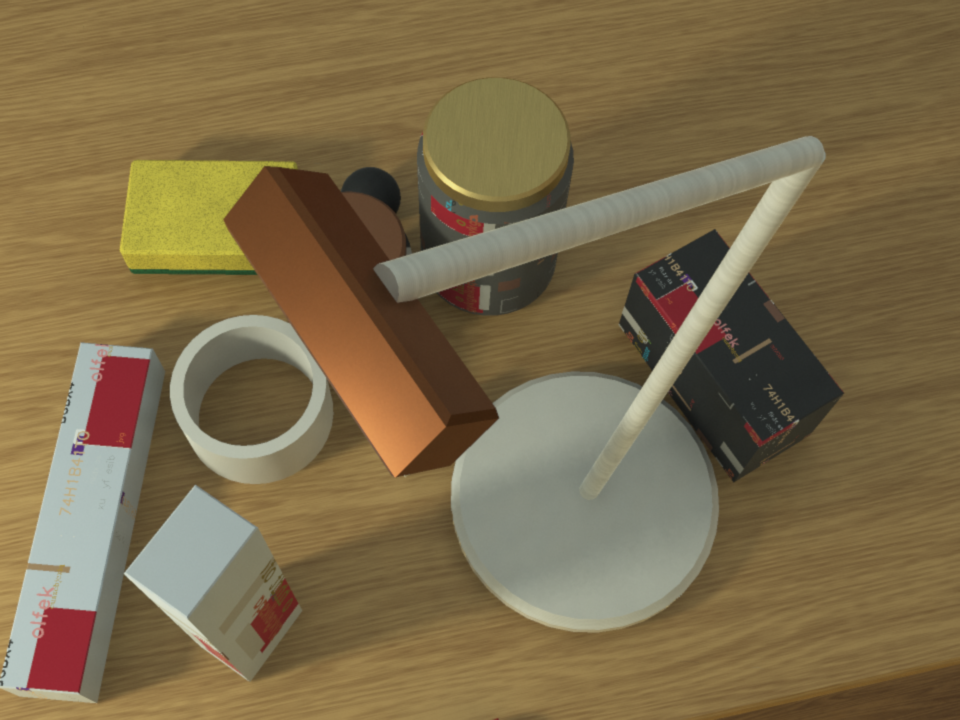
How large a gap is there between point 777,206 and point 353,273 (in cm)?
21.1

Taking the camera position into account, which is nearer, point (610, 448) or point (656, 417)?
point (610, 448)

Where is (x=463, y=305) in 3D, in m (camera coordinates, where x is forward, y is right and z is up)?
(0.760, -0.011, 0.035)

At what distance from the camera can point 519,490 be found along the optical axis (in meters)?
0.707

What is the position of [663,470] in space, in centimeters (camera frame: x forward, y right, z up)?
(71.4, 11.0, -6.7)

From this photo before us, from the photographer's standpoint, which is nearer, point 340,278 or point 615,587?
point 340,278

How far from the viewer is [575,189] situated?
813 millimetres

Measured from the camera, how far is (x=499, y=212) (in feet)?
2.154

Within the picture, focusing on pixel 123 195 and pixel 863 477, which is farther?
pixel 123 195

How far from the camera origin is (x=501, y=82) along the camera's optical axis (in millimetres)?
673

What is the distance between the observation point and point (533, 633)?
2.267 ft

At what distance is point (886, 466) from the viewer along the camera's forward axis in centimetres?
73.8

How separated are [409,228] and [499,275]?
108 mm

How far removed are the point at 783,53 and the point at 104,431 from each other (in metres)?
0.542

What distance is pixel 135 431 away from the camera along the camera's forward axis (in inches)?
27.44

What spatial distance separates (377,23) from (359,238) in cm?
58.2

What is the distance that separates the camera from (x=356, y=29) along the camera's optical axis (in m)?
0.862
